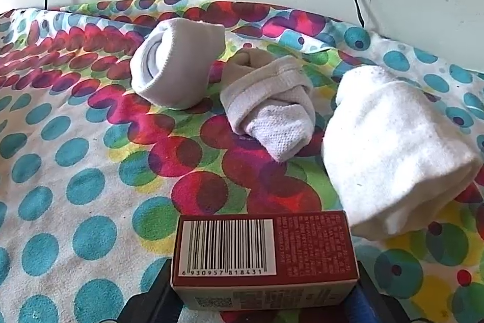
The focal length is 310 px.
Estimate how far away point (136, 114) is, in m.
0.191
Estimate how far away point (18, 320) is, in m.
0.104
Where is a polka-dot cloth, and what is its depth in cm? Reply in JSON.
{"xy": [47, 216], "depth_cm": 14.0}
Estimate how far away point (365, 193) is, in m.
0.118
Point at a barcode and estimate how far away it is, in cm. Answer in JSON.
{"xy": [216, 248], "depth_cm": 10.2}
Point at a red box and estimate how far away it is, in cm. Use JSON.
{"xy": [293, 259], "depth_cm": 10.0}
